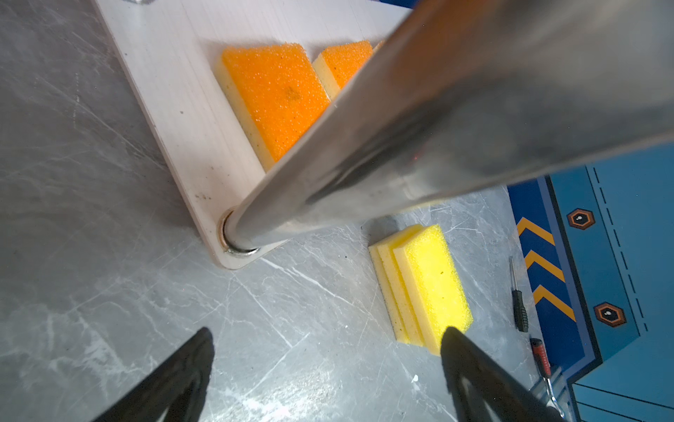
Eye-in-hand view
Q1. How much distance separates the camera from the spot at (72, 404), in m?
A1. 0.141 m.

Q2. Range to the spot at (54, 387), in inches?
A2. 5.4 in.

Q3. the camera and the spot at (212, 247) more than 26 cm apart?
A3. No.

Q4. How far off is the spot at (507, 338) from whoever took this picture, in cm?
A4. 45.9 cm.

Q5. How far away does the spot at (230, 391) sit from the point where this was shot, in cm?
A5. 18.7 cm.

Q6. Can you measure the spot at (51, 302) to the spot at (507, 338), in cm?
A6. 63.3 cm.

